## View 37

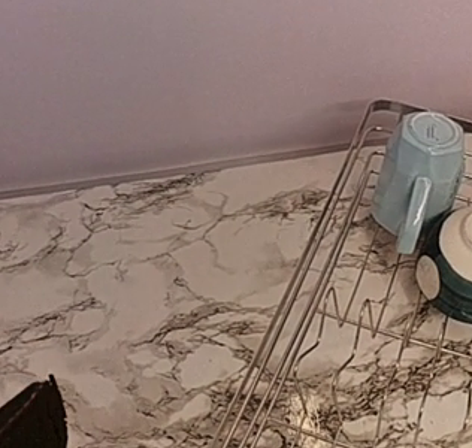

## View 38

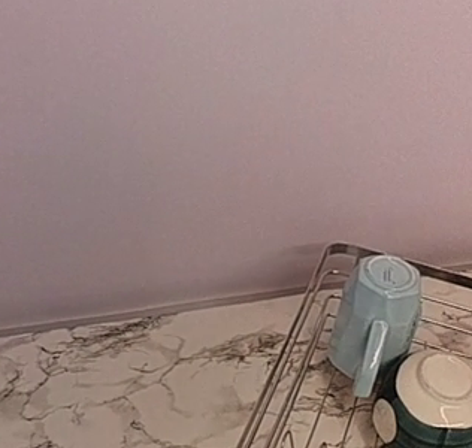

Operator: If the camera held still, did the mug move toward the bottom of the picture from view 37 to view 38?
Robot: yes
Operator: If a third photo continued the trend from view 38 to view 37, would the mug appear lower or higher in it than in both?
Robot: higher
